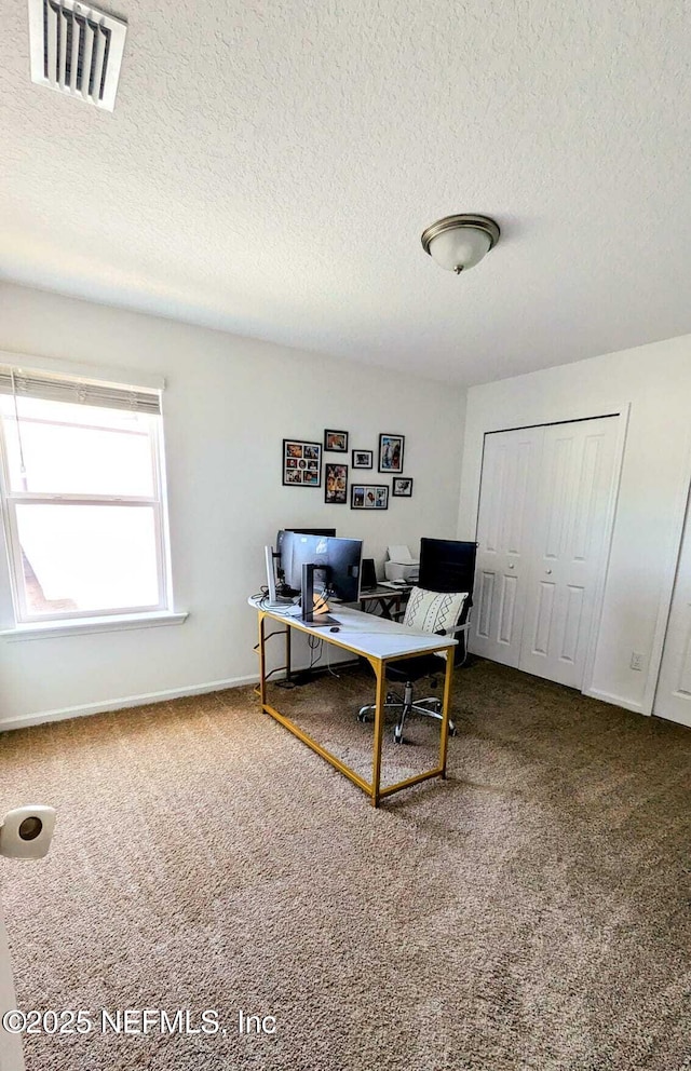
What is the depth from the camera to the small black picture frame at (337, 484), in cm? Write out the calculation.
Opposite edges: (336, 463), (335, 504)
Physical size across the line of sight ≈ 34.8 cm
Size in pixels = √((336 - 335)² + (504 - 463)²) = 41 px
Focal length ≈ 410 px
Depth = focal length · physical size / size in pixels = 410 · 34.8 / 41 = 348.0 cm
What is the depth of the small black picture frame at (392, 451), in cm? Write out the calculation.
Opposite edges: (392, 433), (389, 474)
Physical size across the line of sight ≈ 36.2 cm
Size in pixels = √((392 - 389)² + (474 - 433)²) = 41 px
Depth = focal length · physical size / size in pixels = 410 · 36.2 / 41 = 362.0 cm
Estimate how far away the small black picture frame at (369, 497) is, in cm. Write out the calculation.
Opposite edges: (350, 497), (388, 497)
Physical size across the line of sight ≈ 33.8 cm
Size in pixels = 388 - 350 = 38 px
Depth = focal length · physical size / size in pixels = 410 · 33.8 / 38 = 364.7 cm
